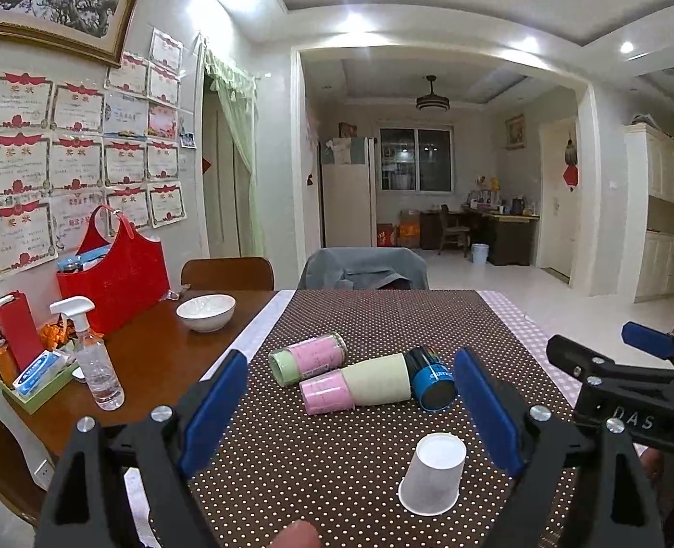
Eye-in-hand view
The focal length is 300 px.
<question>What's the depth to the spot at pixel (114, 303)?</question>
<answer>701 mm</answer>
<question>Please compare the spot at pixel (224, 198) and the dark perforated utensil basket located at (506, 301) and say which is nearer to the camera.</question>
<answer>not in frame</answer>
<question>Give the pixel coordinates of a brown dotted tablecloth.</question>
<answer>(347, 480)</answer>
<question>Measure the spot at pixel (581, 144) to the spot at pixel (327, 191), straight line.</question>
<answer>3346 mm</answer>
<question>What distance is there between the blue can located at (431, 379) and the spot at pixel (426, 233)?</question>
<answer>4608 mm</answer>
